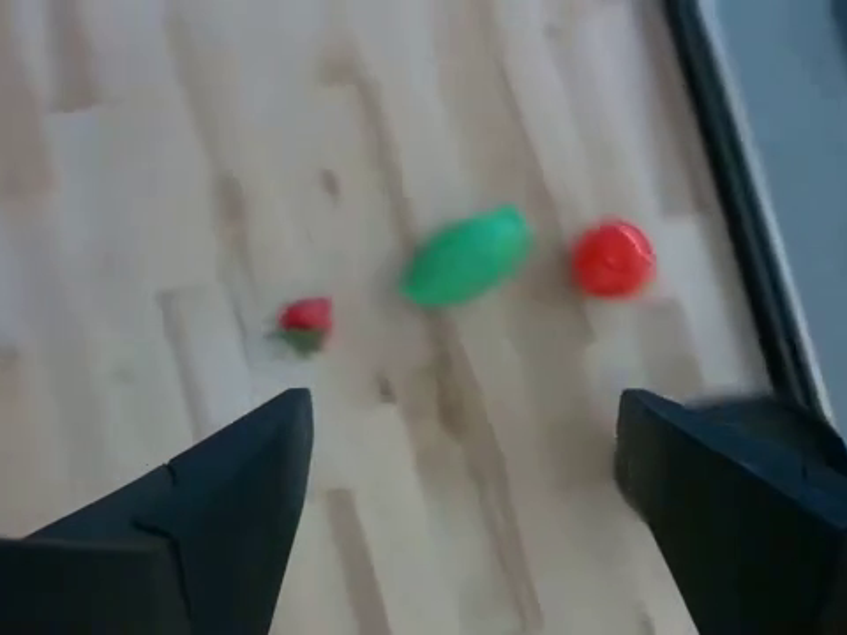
Question: Would a robot be mistaken if it reported that the red ball seen at (613, 256) appears right of the small red strawberry seen at (307, 314) in the camera image?
a) no
b) yes
Answer: a)

Question: If this photo were printed on thin paper and viewed through the back against a light, would the red ball seen at (613, 256) appear to the right or left of the small red strawberry seen at (307, 314)?
a) right
b) left
Answer: b)

